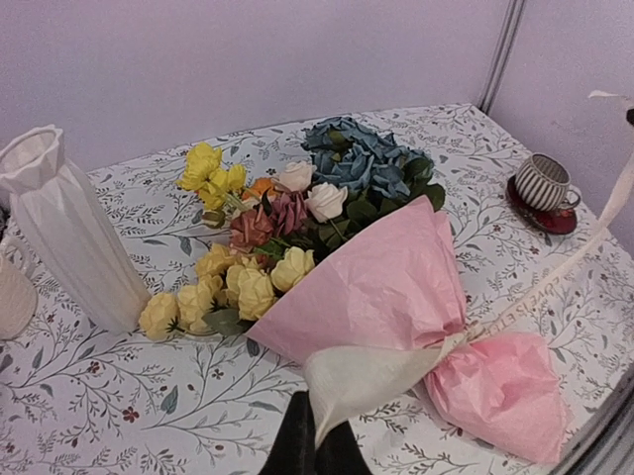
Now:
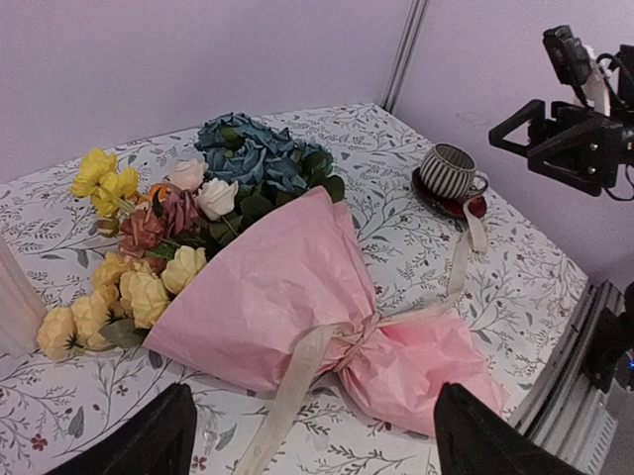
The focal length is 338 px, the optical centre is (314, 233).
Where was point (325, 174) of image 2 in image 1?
[426, 181]
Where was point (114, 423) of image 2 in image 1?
[207, 403]
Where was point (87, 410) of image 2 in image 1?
[182, 389]
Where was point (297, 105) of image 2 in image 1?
[396, 102]
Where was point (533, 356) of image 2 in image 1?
[602, 380]
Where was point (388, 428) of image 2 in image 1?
[459, 434]
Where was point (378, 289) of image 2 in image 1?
[468, 298]
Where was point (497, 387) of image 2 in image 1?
[564, 407]
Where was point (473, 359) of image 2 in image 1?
[546, 378]
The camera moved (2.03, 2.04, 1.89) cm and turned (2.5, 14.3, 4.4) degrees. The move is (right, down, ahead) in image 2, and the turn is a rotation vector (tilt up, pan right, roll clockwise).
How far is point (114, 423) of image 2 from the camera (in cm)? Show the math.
Same point in image 1: (207, 403)
Lens distortion: too large to triangulate
Estimated depth ~ 24.5 cm
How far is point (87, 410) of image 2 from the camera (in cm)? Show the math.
Same point in image 1: (182, 389)
Lens distortion: too large to triangulate
Estimated depth ~ 24.4 cm
